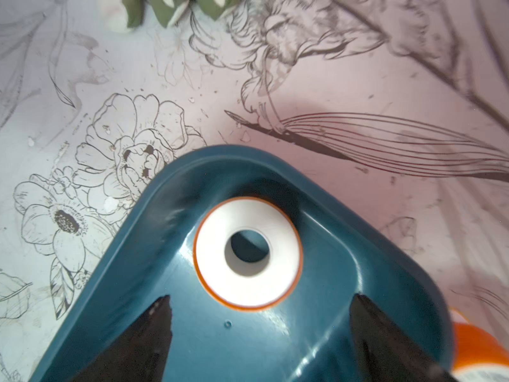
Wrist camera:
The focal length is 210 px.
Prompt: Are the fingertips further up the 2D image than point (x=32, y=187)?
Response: no

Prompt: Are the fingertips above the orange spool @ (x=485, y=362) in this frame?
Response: yes

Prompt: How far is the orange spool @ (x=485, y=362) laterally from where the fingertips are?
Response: 11.8 centimetres right

